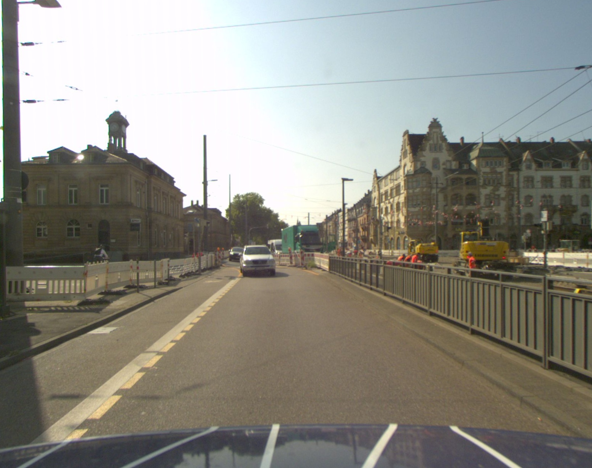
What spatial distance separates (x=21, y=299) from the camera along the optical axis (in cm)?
854

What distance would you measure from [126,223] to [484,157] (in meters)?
60.7

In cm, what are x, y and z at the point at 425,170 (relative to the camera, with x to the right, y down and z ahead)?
(2345, -1143, 6592)

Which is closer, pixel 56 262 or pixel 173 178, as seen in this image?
pixel 56 262

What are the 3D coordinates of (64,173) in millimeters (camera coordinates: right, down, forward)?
(-24919, -6420, 36092)

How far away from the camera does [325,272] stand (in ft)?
70.2

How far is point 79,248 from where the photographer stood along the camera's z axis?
1379 inches

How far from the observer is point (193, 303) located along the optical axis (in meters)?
10.5

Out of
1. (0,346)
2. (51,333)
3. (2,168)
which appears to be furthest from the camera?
(2,168)

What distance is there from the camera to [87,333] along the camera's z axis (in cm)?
676

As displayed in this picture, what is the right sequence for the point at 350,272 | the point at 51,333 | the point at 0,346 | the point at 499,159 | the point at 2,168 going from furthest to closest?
the point at 499,159
the point at 350,272
the point at 2,168
the point at 51,333
the point at 0,346

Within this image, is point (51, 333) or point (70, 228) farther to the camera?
point (70, 228)

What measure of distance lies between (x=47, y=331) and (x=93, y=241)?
3270 cm

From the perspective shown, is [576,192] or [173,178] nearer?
[173,178]

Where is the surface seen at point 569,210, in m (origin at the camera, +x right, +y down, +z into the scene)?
(50.54, -4.06, 67.93)

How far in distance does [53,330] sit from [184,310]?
10.5ft

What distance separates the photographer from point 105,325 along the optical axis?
24.7ft

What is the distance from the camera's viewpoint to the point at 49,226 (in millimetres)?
34918

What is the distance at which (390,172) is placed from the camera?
262ft

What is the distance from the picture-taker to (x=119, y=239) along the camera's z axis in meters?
35.2

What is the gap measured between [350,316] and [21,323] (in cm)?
738

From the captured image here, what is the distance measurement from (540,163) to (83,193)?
7636cm

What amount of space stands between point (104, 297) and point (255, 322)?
6219mm
